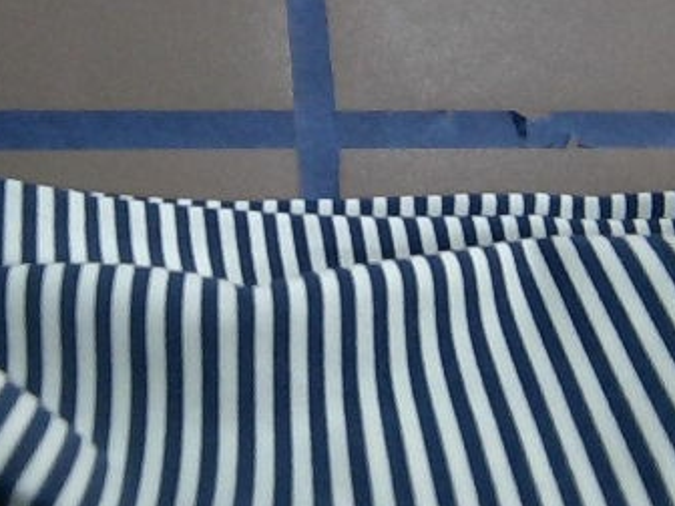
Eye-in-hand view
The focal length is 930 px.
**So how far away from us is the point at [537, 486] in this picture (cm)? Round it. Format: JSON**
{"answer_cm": 16}

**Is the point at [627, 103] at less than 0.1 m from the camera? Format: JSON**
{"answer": false}

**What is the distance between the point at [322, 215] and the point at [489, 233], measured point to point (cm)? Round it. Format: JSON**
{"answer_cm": 4}

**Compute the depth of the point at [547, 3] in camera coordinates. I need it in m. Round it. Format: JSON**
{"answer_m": 0.24}

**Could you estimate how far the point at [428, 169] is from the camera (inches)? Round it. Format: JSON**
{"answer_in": 9}

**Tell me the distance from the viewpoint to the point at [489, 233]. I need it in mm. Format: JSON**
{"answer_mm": 205}

